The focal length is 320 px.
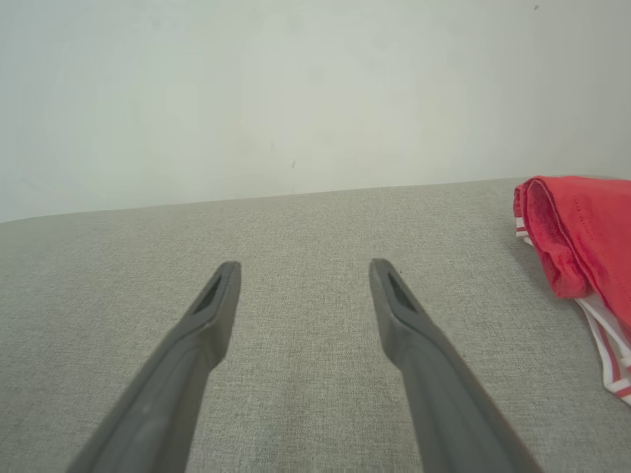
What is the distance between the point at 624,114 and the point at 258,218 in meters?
0.61

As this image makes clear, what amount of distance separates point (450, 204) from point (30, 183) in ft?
2.77

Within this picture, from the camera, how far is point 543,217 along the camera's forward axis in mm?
230

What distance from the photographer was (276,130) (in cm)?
59.6

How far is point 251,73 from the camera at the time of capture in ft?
1.83

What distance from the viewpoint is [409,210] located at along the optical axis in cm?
36.0

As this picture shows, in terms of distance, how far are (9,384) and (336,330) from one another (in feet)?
0.76

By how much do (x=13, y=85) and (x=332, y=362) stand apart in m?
0.80

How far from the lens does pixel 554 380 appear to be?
0.17 m

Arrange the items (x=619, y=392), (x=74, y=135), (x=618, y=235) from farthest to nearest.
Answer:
(x=74, y=135), (x=618, y=235), (x=619, y=392)

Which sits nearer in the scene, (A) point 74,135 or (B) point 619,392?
(B) point 619,392

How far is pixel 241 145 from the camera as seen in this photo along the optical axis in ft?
2.02

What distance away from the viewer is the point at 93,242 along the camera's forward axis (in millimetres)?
378

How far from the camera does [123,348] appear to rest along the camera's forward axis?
22.3 cm

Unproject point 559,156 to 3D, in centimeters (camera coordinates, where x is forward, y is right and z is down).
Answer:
(55.7, 42.0, -13.9)

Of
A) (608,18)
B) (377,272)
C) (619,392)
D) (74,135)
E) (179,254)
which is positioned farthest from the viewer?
(74,135)

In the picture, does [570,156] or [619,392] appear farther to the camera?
[570,156]

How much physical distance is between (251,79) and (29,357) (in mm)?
500

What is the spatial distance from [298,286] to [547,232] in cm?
18.5

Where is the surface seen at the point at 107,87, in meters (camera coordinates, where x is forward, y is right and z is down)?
(0.591, -0.375, -0.268)

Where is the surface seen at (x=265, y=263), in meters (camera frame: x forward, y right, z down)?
(0.292, -0.046, 0.025)

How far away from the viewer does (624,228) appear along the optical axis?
20.4 centimetres

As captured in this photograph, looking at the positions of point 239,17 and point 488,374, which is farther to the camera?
point 239,17
